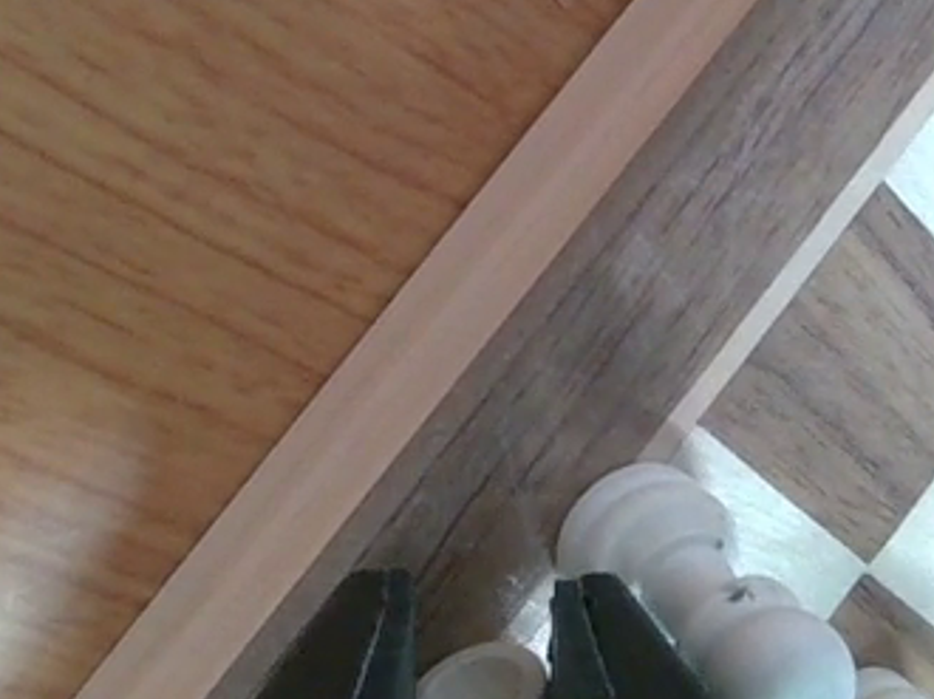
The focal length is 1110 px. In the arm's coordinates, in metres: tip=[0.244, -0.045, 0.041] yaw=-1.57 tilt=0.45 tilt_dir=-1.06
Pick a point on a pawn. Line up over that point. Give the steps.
Pawn: at (771, 660)
Going straight down, the gripper lands at: (485, 643)
Offset right in the image ≈ 0.016 m
Offset up in the image ≈ 0.005 m
Image right, in the arm's axes = (cos(yaw), sin(yaw)) = (cos(-1.57), sin(-1.57)) = (0.001, -1.000)
Image up, in the arm's axes = (-sin(yaw), cos(yaw)) = (1.000, 0.001)
Move = offset right · image right + offset up · image up = 0.016 · (0.001, -1.000) + 0.005 · (1.000, 0.001) = (0.005, -0.016) m
Goal = tip + move = (0.244, -0.045) + (0.005, -0.016) = (0.249, -0.061) m
Length of the move = √(0.005² + (-0.016)²) = 0.017 m
Lined up to begin with (within 0.02 m)? 0.017 < 0.02, so yes
